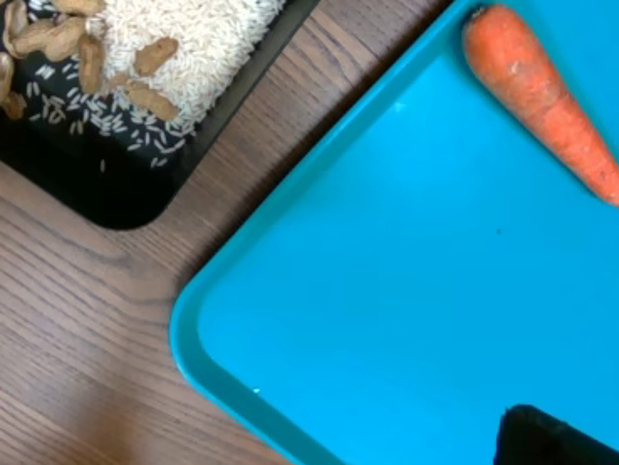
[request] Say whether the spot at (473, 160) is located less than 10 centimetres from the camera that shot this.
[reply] No
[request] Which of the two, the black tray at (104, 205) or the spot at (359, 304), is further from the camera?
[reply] The spot at (359, 304)
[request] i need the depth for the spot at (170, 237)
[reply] Approximately 29.0 centimetres
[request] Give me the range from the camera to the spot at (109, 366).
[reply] Approximately 31.0 centimetres
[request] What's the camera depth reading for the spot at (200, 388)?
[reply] Approximately 30.2 centimetres
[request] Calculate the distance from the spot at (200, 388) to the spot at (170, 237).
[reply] Approximately 8.7 centimetres
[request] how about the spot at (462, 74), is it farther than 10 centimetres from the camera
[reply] Yes
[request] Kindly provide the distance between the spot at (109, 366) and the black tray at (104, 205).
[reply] Approximately 10.5 centimetres
